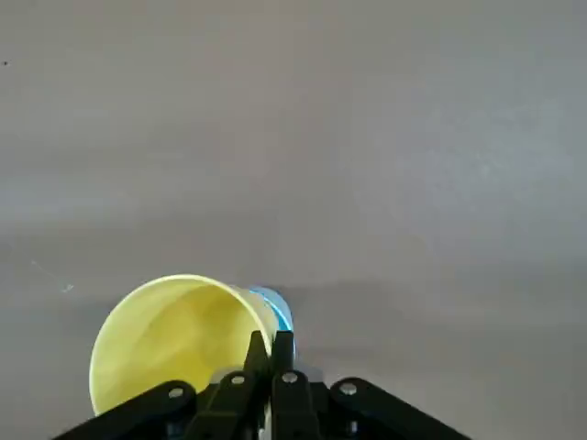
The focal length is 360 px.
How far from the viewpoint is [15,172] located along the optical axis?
1.077ft

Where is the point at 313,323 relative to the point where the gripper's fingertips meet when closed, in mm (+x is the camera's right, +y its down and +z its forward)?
(24, 30, 139)

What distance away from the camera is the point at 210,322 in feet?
0.667

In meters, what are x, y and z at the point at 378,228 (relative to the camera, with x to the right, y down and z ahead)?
(0.069, 0.006, 0.294)

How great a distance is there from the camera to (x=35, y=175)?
326mm

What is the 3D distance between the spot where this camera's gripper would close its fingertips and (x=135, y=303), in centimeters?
6.6

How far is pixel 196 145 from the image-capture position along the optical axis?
12.31 inches

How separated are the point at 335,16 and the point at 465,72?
0.121 meters

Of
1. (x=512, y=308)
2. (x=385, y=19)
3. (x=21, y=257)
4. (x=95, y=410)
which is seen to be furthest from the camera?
(x=21, y=257)

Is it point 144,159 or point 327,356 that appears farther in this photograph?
point 144,159

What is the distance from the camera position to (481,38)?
295mm

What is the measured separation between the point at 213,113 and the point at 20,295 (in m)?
0.242

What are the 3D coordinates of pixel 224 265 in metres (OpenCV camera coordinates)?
(-0.060, 0.037, 0.304)

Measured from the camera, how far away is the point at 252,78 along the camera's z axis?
1.019 feet

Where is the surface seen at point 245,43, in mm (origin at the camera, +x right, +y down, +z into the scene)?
(-44, -158, 313)

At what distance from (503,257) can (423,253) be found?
63 millimetres

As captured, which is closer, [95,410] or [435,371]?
[95,410]

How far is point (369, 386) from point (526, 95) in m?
0.293

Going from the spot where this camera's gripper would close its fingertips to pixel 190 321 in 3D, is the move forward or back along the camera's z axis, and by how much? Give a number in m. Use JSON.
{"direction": "forward", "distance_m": 0.040}

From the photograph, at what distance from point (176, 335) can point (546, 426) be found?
0.947ft

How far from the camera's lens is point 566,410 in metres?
0.273

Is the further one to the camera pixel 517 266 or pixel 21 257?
pixel 21 257

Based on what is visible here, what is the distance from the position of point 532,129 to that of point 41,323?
45.5cm

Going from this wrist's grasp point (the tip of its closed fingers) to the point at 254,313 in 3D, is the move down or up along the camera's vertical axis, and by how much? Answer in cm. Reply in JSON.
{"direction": "up", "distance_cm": 1.8}

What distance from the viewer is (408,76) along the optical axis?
0.298 meters

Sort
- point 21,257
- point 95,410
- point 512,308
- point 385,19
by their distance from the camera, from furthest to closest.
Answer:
1. point 21,257
2. point 385,19
3. point 512,308
4. point 95,410

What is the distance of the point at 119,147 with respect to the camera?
0.320m
